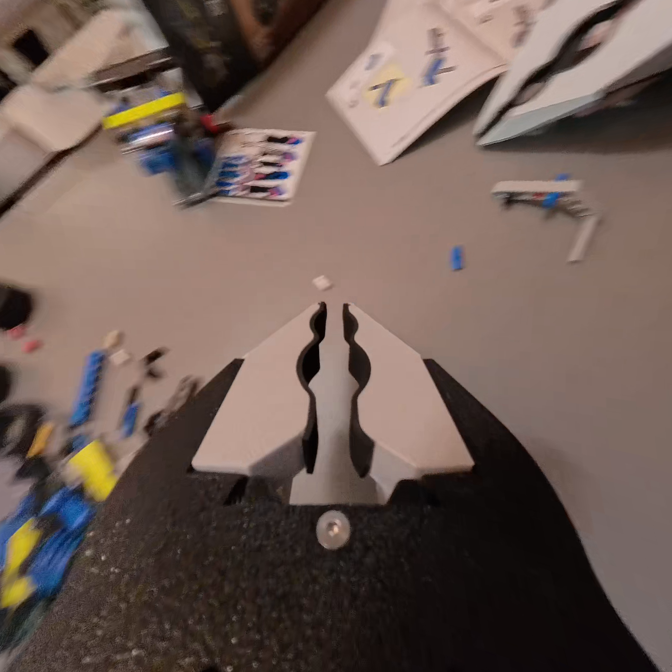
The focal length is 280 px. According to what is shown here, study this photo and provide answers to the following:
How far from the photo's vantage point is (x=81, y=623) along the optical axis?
42mm

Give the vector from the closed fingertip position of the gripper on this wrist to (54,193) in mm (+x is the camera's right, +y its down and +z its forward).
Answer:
(-288, -132, 136)

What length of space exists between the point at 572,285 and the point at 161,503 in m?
0.23

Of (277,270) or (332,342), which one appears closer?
(332,342)

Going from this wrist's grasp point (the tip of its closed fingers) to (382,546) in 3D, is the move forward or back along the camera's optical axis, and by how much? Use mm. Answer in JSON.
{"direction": "back", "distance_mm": 105}

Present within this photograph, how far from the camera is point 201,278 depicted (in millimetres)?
227

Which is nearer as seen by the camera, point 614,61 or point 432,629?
point 432,629

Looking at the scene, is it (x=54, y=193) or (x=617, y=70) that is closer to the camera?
(x=617, y=70)

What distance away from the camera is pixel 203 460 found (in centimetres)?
6.5

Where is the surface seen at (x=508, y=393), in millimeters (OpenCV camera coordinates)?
(100, 34, 164)

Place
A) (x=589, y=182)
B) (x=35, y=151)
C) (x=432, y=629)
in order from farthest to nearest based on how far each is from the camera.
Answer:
1. (x=35, y=151)
2. (x=589, y=182)
3. (x=432, y=629)

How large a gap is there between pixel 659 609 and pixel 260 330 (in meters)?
0.25

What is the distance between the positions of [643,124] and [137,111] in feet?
1.16

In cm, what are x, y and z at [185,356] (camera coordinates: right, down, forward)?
(-11.2, 1.5, 20.9)

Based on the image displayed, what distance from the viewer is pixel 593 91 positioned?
16.1 cm

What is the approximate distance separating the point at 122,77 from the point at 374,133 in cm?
18.7

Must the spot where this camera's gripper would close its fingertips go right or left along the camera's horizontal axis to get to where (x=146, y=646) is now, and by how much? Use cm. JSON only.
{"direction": "left", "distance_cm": 2.6}

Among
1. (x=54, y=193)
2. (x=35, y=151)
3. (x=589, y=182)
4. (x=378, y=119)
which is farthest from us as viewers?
(x=35, y=151)

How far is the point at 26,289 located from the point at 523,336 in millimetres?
408

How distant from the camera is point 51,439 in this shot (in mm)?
210

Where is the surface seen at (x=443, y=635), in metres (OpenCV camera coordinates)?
(0.015, 0.042, 0.039)

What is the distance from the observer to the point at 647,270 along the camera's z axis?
0.553ft

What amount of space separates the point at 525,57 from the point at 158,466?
0.28m

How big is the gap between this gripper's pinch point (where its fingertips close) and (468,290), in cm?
9.4

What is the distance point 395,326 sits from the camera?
0.19 metres

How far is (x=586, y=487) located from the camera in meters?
0.14

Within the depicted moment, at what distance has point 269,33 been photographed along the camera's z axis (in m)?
0.27
